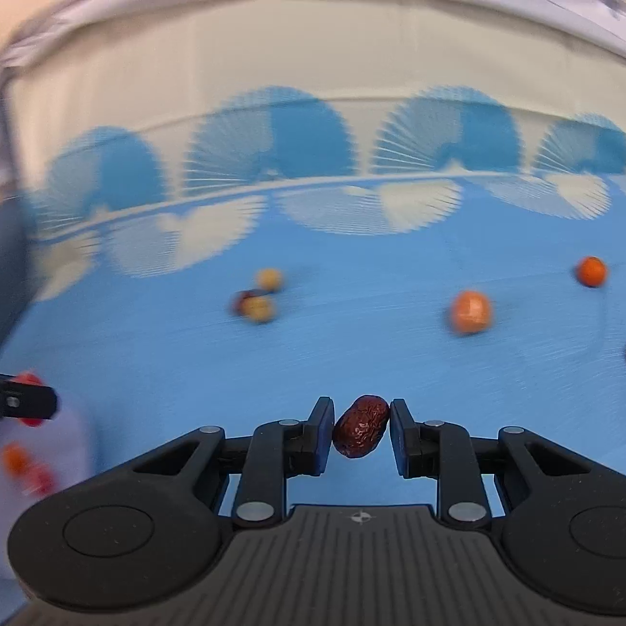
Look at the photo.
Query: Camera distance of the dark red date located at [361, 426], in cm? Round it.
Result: approximately 13 centimetres
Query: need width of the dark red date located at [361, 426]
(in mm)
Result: approximately 17 millimetres
